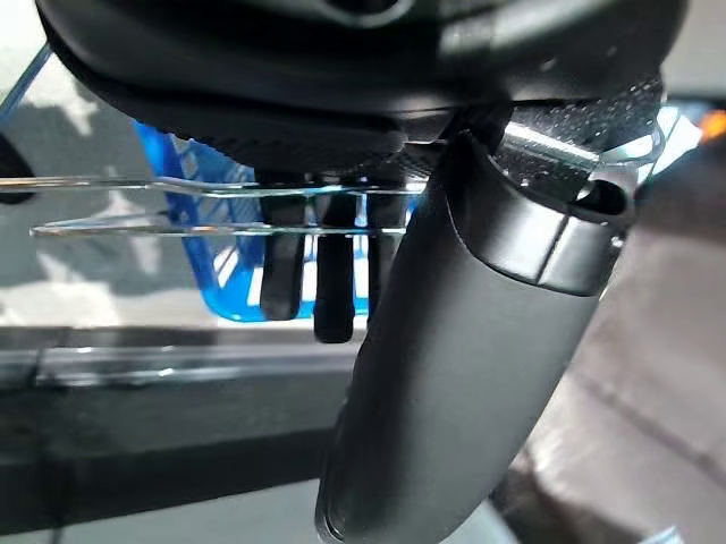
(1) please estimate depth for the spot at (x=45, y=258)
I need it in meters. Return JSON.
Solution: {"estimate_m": 0.553}
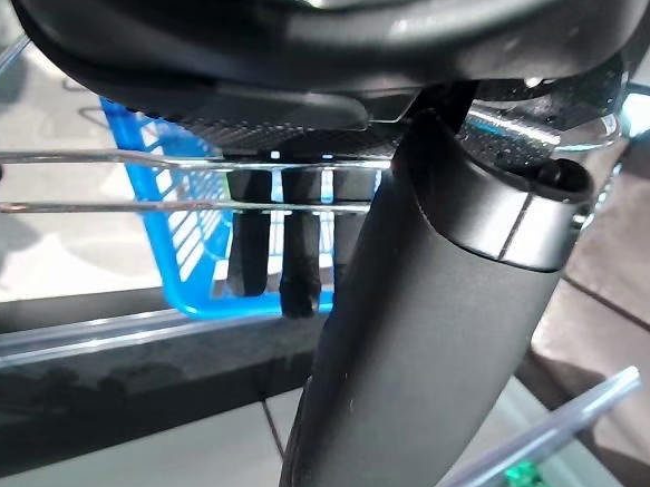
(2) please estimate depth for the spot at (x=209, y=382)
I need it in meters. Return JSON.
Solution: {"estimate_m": 0.755}
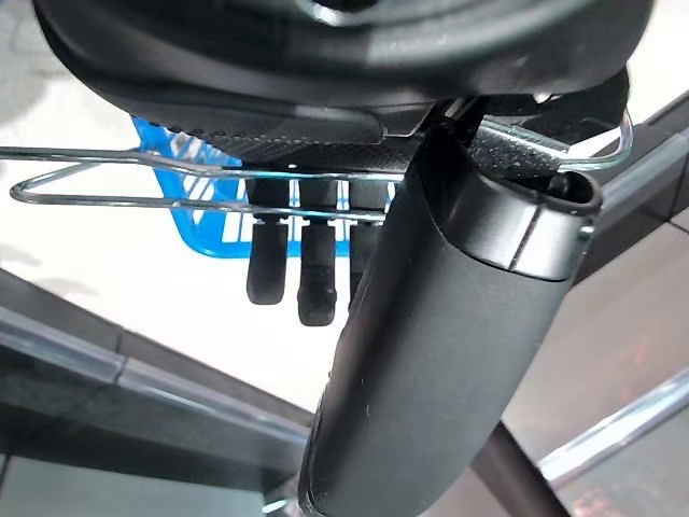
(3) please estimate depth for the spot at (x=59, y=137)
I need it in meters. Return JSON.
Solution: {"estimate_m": 0.539}
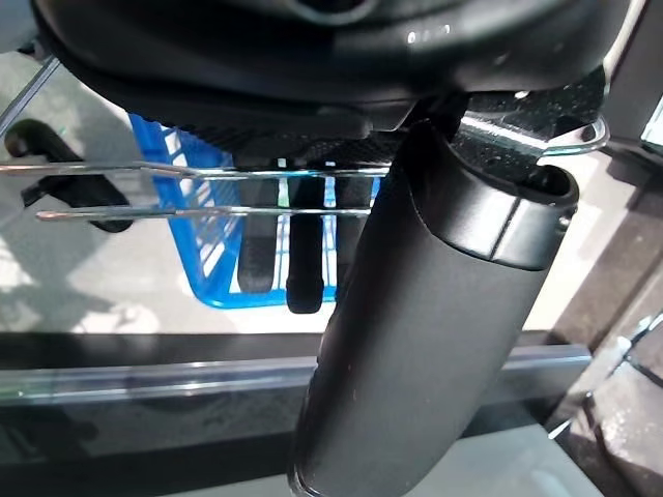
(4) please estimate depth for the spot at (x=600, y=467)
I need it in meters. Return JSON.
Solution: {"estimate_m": 1.069}
